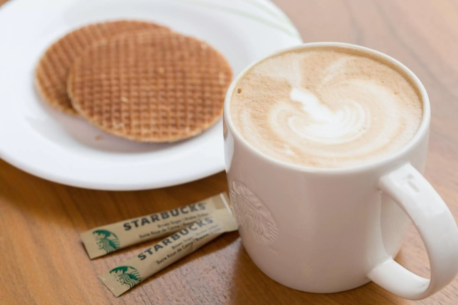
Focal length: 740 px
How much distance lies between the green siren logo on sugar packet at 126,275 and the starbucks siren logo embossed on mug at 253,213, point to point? Estimated: 7.1 cm.
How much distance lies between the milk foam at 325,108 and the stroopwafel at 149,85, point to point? Estimated: 16.0 cm.
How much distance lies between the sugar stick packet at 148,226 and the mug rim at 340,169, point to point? Estimated: 12.0 cm.
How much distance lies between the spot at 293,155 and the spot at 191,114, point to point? Estimated: 14.4 cm.
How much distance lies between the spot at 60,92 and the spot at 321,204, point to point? Estimated: 22.4 cm.
